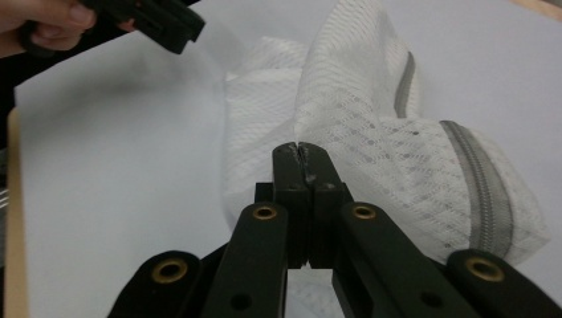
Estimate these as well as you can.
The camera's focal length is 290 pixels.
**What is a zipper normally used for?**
Opening and closing fabric items

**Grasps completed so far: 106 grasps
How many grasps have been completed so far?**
106 grasps

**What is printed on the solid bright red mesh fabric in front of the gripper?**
The mesh fabric is white, not red, and no print is visible on it.

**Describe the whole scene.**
A black gripper with its jaws together points at a crumpled white mesh item with grey zipped trim, lying on a pale flat surface. At the upper left, a hand holds another black device.

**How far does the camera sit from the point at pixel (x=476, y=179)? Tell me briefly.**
The depth is 4.1 in.

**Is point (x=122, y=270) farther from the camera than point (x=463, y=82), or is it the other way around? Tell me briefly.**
Point (x=463, y=82) is farther.

